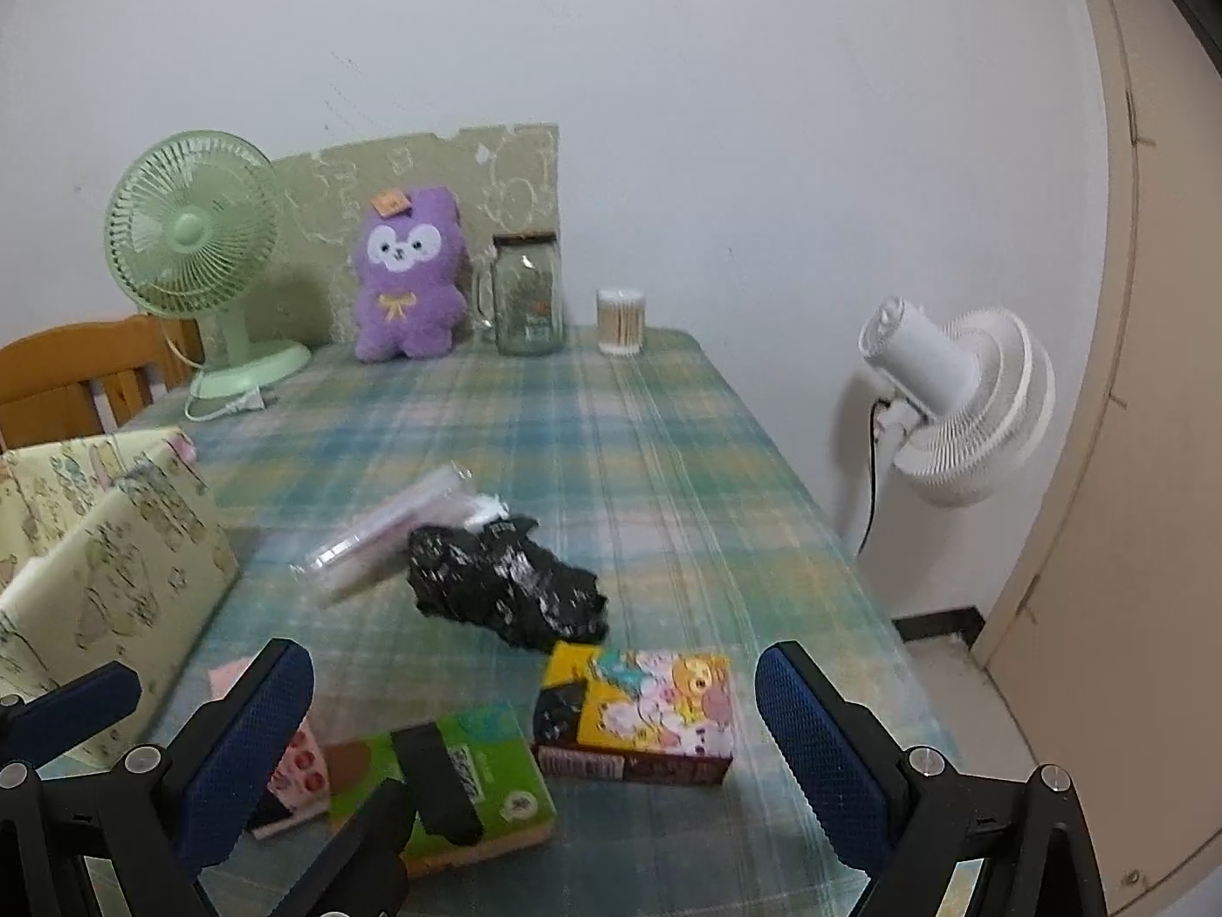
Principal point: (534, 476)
Where in 3D space is the purple plush, relative to the camera? Use the camera axes x right, y down, z forward and give the answer in centimetres. -> (-14.0, -23.9, 58.2)
